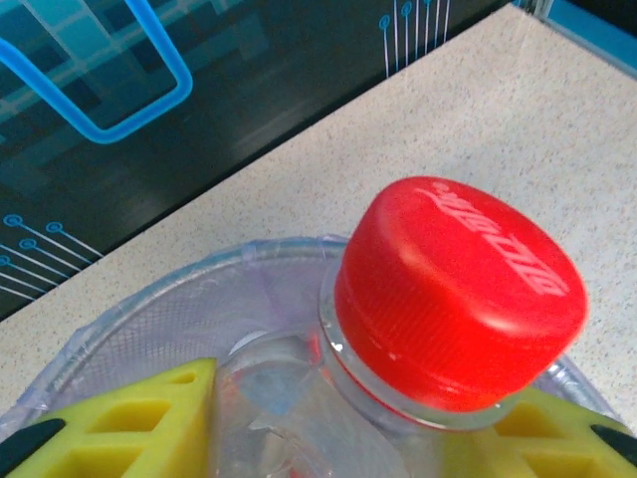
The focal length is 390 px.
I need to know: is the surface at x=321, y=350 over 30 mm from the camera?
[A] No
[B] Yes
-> B
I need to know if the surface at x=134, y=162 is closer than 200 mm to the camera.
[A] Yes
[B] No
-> B
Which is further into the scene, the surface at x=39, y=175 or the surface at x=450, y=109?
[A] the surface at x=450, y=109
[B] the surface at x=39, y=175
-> A
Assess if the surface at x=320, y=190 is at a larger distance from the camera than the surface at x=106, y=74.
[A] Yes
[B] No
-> A
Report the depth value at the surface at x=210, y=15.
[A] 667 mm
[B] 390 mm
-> B
